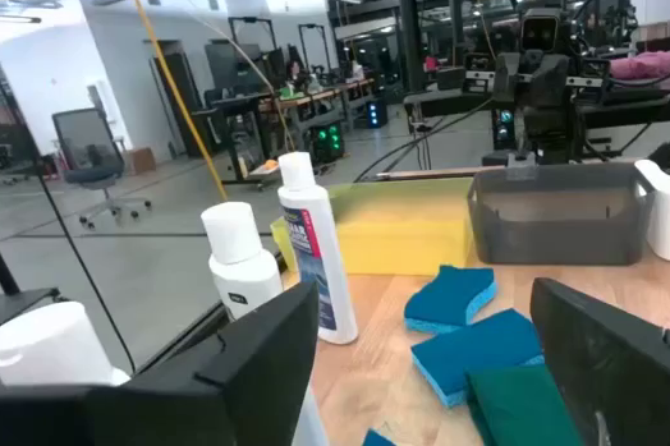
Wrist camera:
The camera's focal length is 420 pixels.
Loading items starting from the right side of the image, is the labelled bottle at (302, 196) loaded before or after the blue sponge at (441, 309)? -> after
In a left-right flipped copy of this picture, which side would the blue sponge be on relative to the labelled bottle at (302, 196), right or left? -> left
